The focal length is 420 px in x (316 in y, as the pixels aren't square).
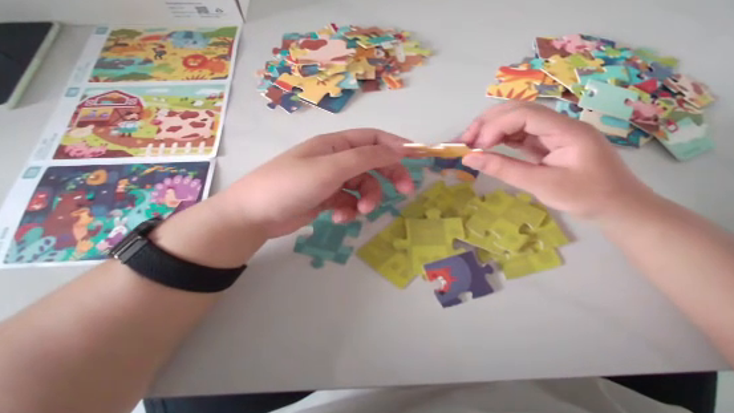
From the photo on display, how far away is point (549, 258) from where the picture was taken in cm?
38.0

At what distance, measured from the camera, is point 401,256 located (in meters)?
0.378

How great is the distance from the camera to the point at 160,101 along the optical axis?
0.439 metres

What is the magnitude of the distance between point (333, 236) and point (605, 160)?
23.2 cm

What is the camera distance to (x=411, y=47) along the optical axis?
1.494 ft

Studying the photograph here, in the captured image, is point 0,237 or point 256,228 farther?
point 0,237

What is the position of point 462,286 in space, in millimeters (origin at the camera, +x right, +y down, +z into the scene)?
(79, 81, 372)

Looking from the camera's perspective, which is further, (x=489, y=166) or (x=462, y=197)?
(x=462, y=197)

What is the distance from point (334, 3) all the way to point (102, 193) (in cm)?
39.8

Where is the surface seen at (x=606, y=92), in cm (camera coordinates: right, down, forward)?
(25.3, -15.6, 40.7)

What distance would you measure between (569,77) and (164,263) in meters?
0.435

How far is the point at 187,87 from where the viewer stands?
17.43 inches

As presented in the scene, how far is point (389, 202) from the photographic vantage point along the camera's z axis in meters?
0.402

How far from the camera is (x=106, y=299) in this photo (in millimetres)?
284

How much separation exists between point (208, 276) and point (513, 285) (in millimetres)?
237

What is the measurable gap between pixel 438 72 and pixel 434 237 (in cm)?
24.7

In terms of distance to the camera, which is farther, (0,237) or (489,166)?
(0,237)

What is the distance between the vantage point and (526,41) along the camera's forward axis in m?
0.459

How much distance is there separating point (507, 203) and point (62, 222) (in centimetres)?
40.1

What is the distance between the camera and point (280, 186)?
0.279 metres

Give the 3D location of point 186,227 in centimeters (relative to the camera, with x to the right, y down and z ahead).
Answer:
(-11.5, 1.5, 28.4)
